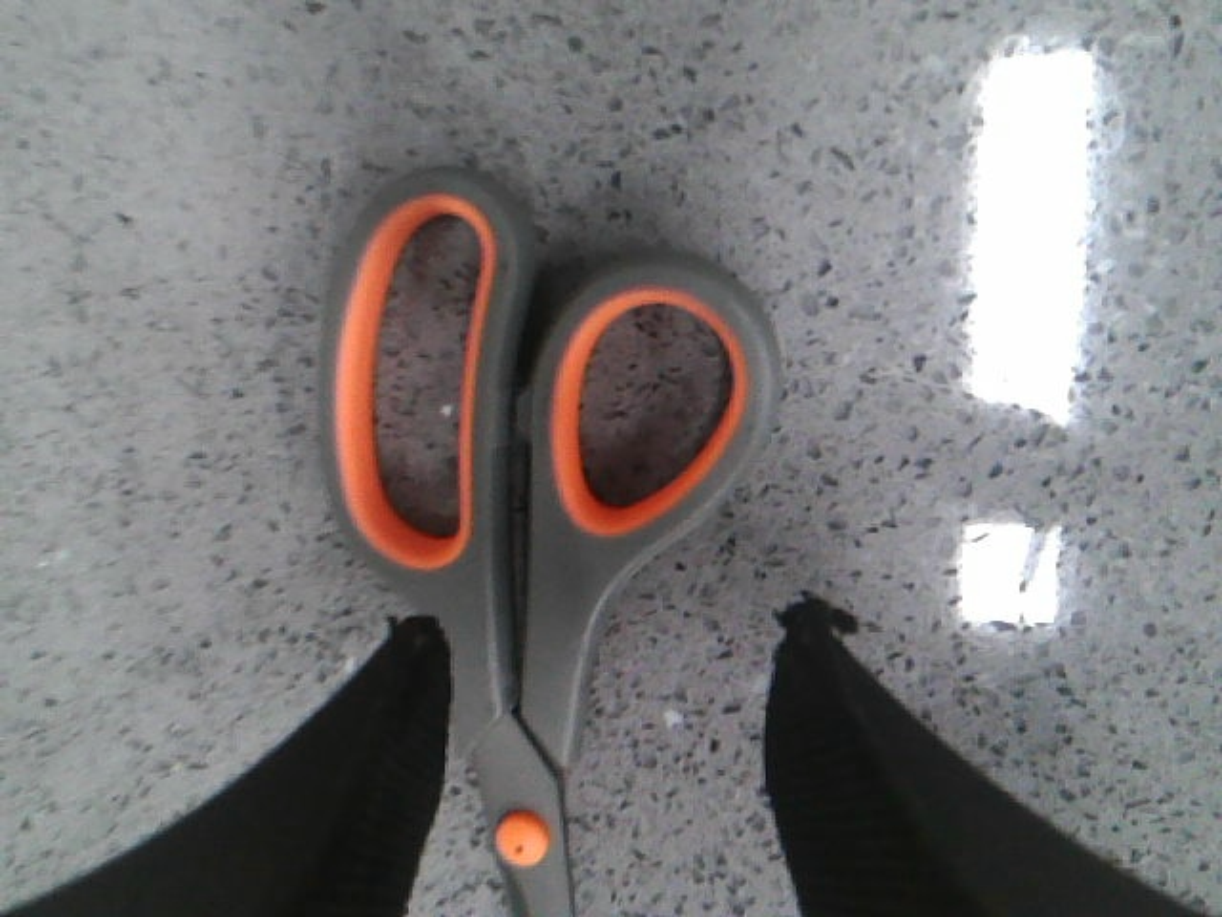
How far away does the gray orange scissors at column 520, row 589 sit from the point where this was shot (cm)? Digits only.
17.6
